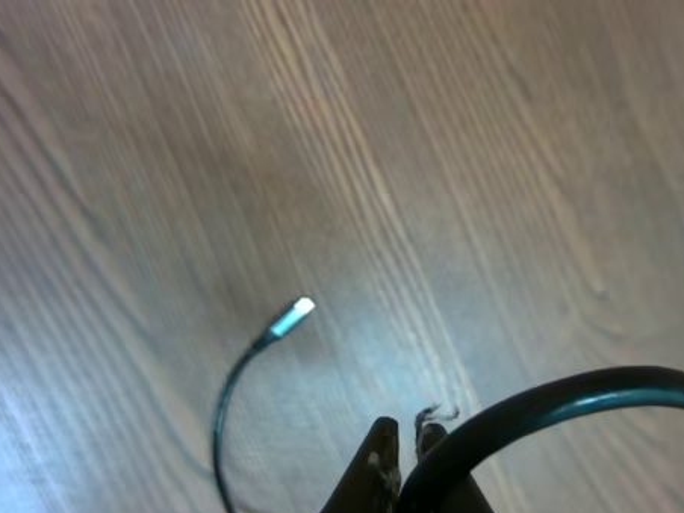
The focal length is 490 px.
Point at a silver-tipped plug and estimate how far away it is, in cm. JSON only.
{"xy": [297, 312], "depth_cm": 30.3}
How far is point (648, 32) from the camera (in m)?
0.376
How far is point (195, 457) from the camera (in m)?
0.286
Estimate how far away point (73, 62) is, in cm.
27.3
